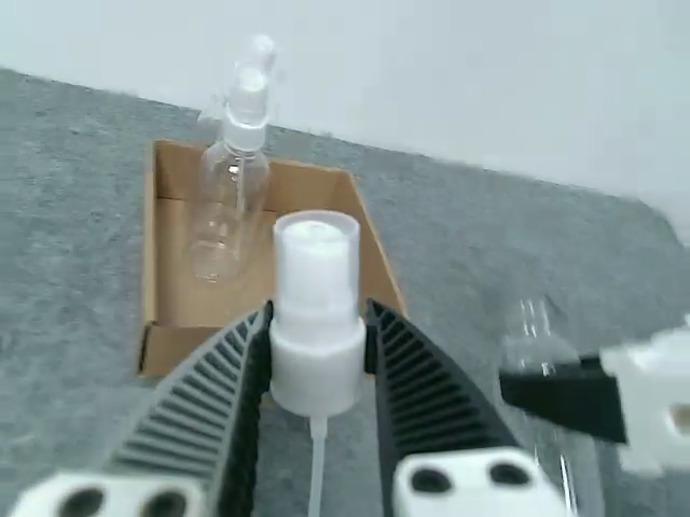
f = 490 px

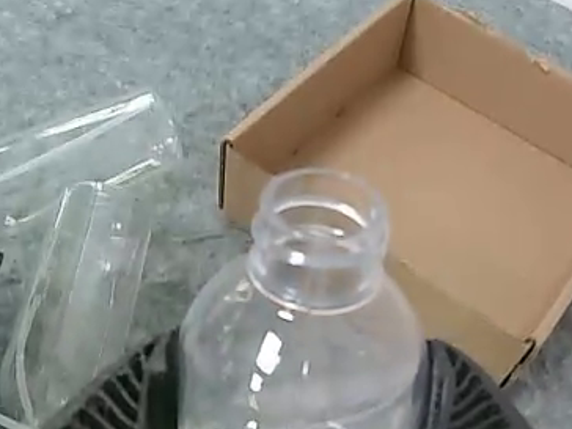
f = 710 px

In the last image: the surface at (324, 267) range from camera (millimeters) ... 113
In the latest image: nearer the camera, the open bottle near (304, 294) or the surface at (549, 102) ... open bottle near (304, 294)
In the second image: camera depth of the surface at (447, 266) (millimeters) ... 341
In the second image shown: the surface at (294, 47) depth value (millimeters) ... 433
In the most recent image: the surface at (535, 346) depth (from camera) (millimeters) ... 261
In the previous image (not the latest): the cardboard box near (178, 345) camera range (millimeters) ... 244
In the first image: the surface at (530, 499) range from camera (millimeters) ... 70
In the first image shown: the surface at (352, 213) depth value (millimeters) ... 398
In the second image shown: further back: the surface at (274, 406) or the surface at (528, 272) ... surface at (528, 272)
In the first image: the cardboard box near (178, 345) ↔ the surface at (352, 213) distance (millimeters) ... 195
